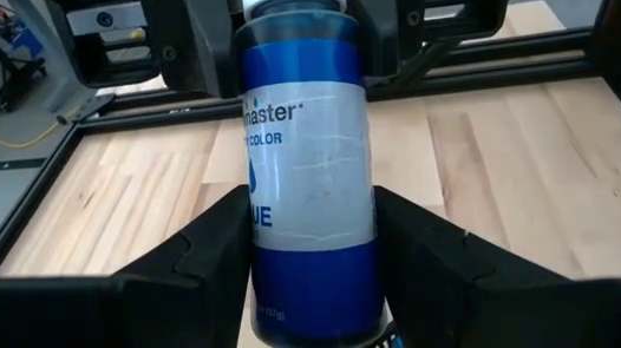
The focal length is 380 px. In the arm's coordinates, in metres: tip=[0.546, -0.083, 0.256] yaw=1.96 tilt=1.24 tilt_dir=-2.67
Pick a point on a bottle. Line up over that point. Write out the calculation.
Bottle: at (319, 299)
Spot straight below the gripper: (312, 205)
Gap right in the picture ≈ 0.001 m
Gap up in the picture ≈ -0.032 m
Picture right, in the arm's axes = (cos(yaw), sin(yaw)) = (cos(1.96), sin(1.96)) = (-0.379, 0.925)
Picture up, in the arm's axes = (-sin(yaw), cos(yaw)) = (-0.925, -0.379)
Move = gap right × picture right + gap up × picture up = 0.001 × (-0.379, 0.925) + (-0.032) × (-0.925, -0.379) = (0.029, 0.013) m
Goal = tip + move = (0.546, -0.083) + (0.029, 0.013) = (0.575, -0.070) m
Length of the move = √(0.029² + 0.013²) = 0.032 m
Already lined up (within 0.02 m)? 0.032 ≥ 0.02, so no
